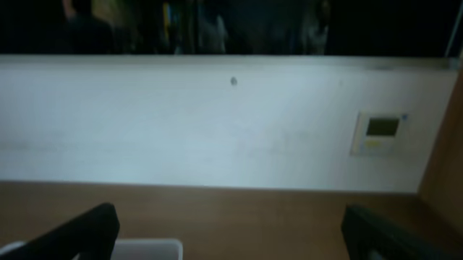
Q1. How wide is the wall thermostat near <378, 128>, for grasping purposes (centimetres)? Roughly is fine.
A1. It measures about 12 cm.

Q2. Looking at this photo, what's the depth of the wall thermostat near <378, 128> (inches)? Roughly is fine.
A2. I'd say 24 in.

